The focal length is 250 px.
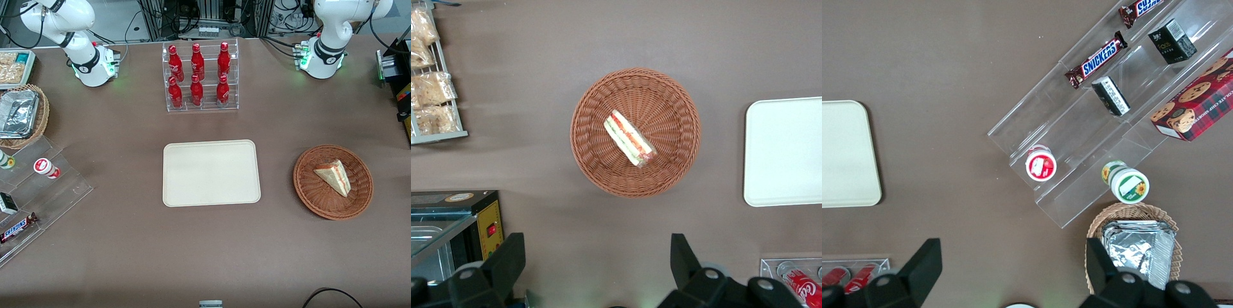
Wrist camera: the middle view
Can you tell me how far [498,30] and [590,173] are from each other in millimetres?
401

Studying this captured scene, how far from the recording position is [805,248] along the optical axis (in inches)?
25.90

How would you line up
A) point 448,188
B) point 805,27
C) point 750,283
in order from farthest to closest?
point 448,188
point 805,27
point 750,283

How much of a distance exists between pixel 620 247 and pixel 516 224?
0.291 meters

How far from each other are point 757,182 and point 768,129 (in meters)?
0.135

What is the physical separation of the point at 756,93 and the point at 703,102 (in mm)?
125

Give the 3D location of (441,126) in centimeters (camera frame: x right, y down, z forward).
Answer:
(-42.1, -7.3, 58.9)

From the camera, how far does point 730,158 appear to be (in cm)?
61.9

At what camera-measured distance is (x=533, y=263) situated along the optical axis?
0.698 meters

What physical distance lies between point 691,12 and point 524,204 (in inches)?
24.57

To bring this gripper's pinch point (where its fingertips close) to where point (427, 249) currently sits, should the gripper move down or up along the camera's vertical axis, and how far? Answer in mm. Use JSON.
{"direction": "down", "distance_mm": 102}

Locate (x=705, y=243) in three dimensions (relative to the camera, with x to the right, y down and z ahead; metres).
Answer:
(0.234, 0.230, 0.665)

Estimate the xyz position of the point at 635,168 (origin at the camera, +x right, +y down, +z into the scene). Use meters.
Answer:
(0.043, 0.028, 0.623)

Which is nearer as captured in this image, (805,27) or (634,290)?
(805,27)

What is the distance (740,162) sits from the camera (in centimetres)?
62.0

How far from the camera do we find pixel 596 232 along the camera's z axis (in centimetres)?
67.2

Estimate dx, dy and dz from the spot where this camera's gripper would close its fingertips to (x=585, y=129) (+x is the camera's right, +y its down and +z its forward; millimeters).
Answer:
(-67, -120, 433)

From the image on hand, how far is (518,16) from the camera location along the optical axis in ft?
1.889

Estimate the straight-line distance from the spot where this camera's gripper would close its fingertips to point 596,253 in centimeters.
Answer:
56.5

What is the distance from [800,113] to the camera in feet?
1.936

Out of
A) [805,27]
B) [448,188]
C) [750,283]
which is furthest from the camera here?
[448,188]

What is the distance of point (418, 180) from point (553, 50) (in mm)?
504

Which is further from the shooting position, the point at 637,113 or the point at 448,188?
the point at 448,188

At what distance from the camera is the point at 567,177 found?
2.118 feet

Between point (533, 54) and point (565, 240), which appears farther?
point (565, 240)

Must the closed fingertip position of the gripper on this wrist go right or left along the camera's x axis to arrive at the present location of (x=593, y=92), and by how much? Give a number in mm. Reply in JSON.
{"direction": "left", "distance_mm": 42}

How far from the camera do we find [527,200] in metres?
0.663
